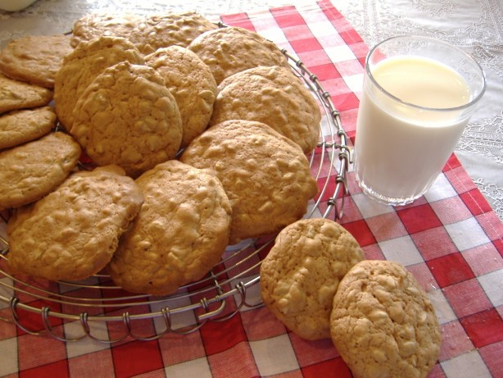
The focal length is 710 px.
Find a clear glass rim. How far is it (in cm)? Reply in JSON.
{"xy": [418, 106], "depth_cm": 42.6}
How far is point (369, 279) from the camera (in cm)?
39.4
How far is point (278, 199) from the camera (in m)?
0.426
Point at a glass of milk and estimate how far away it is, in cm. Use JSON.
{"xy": [412, 115], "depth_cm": 43.0}
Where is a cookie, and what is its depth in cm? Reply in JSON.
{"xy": [73, 226], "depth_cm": 39.9}
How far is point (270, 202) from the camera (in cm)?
42.6
